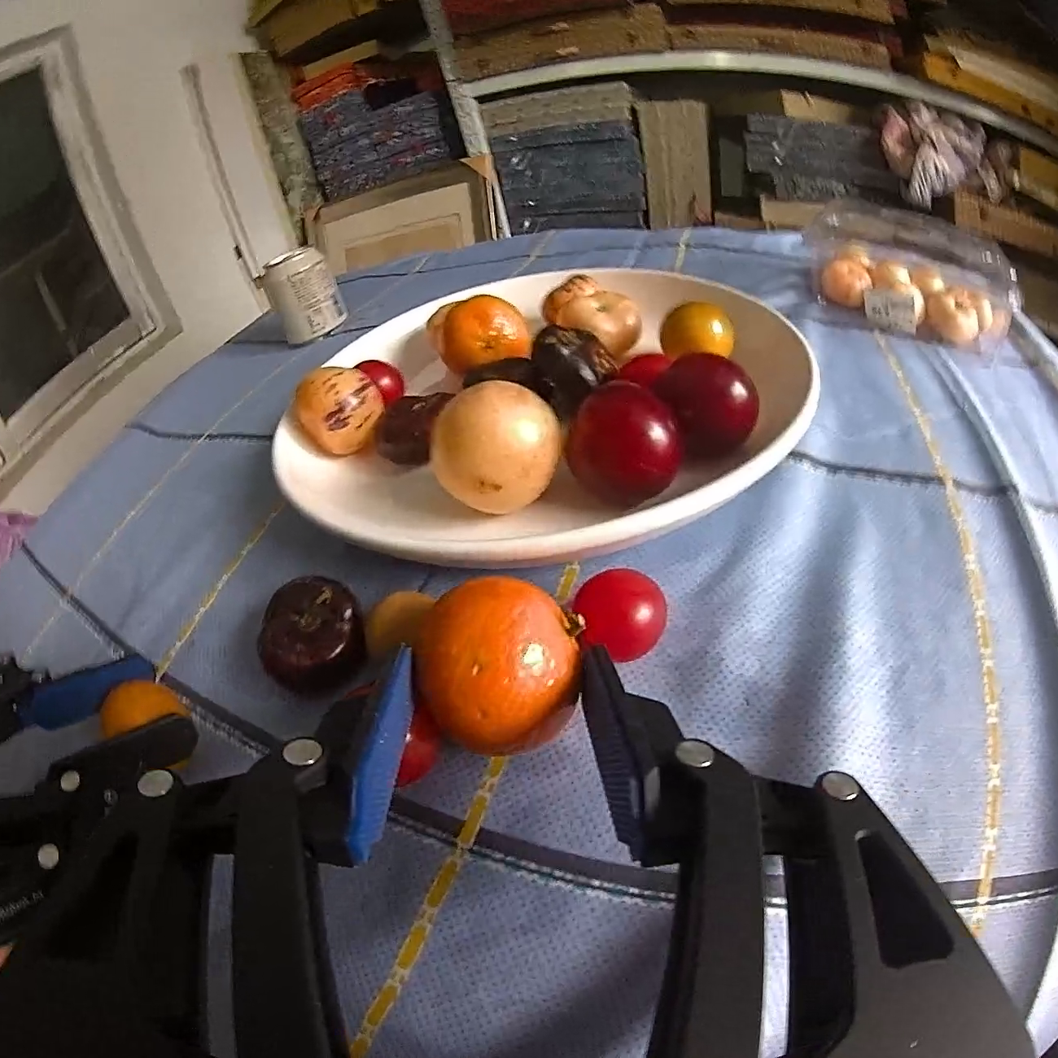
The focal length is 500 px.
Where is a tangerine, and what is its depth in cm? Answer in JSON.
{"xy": [496, 655], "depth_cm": 10.8}
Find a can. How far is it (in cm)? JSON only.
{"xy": [302, 291], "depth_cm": 39.6}
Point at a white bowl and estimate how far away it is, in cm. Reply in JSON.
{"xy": [370, 501], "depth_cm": 20.4}
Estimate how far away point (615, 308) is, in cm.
23.8
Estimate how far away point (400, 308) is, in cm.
43.6
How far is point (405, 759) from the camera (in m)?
0.117
